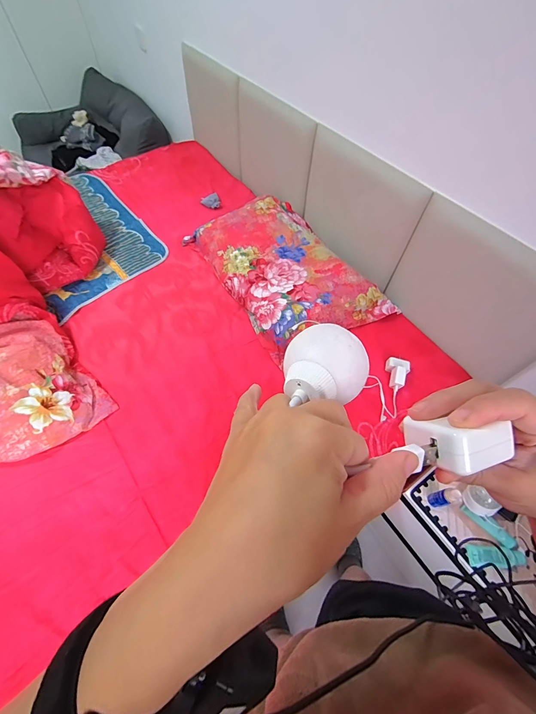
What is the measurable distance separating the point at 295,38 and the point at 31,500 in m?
1.69

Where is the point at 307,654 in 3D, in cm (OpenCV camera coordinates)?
(3.9, 29.6, 31.2)

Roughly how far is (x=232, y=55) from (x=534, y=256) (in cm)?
145.8

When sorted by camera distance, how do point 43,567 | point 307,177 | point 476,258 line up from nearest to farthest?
point 43,567, point 476,258, point 307,177

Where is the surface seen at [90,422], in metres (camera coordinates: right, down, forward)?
(-0.495, 0.184, 0.876)

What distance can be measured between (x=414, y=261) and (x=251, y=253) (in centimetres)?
53.3

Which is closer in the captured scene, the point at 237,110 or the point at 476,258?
the point at 476,258

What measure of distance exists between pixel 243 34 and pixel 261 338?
48.89 inches

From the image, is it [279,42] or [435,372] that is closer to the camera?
[435,372]

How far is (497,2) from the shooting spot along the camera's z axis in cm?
62.1

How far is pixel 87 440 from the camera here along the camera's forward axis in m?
0.85

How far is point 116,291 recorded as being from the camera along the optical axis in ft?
3.67

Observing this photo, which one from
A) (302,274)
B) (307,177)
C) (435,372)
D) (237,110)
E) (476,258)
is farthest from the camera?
(237,110)

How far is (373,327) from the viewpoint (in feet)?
3.36

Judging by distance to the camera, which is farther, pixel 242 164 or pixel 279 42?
pixel 242 164

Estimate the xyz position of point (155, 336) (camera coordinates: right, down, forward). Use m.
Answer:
(-0.368, -0.068, 1.031)

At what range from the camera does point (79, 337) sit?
1.02m

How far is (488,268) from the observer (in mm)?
802

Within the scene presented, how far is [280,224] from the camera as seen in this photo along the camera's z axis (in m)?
1.17

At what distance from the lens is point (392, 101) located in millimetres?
1040

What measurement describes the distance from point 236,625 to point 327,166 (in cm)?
121.6

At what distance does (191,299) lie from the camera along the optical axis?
1.11 meters

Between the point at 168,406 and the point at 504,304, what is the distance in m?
0.95
